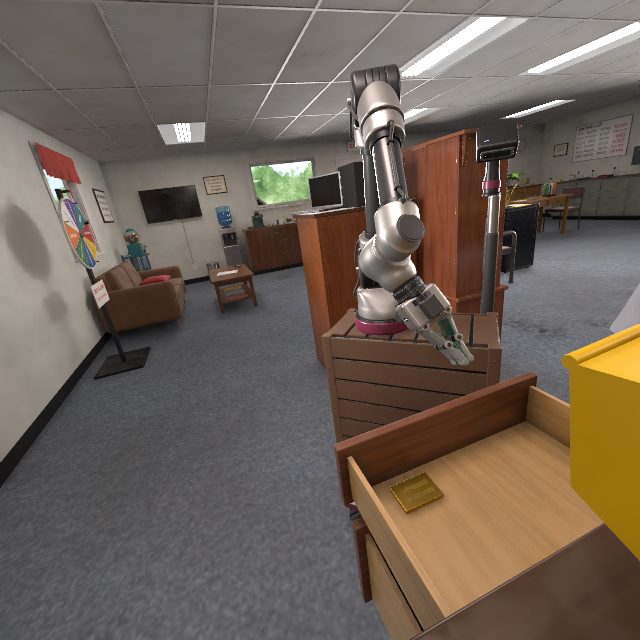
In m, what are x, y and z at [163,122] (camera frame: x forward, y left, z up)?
(3.767, 1.851, 2.336)

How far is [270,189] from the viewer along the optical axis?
9309 mm

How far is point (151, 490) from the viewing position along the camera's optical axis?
63.74 inches

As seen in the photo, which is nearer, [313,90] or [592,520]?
[592,520]

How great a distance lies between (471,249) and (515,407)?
1.60 m

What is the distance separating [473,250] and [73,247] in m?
2.97

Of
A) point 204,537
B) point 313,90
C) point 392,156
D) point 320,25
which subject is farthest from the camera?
point 313,90

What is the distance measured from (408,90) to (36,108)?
3845 millimetres

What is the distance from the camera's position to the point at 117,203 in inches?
224.26

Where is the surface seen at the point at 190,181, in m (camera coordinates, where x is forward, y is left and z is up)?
(5.979, 2.431, 2.600)

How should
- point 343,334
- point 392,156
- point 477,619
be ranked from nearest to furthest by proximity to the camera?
point 477,619, point 392,156, point 343,334

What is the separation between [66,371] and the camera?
2.77 m

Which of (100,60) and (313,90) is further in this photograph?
(313,90)

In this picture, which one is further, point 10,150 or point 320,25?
point 10,150

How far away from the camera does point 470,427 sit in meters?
0.58

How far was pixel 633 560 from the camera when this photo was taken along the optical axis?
28.1 cm

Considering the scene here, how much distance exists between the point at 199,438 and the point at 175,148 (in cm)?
510.1

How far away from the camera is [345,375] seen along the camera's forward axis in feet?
3.38

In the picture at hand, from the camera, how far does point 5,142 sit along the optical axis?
2.71 metres

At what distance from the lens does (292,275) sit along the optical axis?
19.690 feet

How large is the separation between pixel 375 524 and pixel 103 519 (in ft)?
5.42

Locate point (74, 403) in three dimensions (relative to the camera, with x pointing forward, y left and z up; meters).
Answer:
(2.550, 1.966, -0.669)

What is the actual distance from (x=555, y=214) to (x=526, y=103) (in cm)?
371.0
